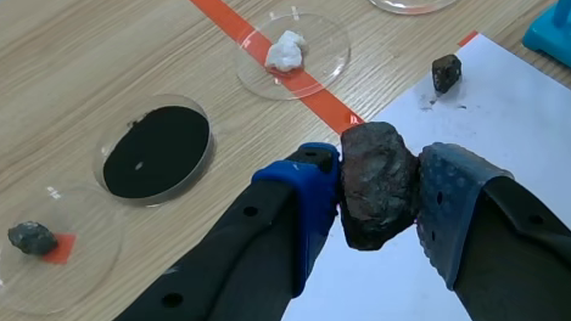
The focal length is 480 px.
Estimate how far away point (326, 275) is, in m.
0.285
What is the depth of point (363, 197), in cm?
13.4
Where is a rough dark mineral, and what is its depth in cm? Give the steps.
Location: (381, 175)
Endpoints: (379, 123), (379, 248)
Size in pixels = 248 - 123 = 125 px
Actual size ≈ 3.7 cm
Distance from the camera = focal length × actual size / size in pixels = 480 × 3.7 / 125 = 14.2 cm
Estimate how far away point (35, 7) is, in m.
0.467
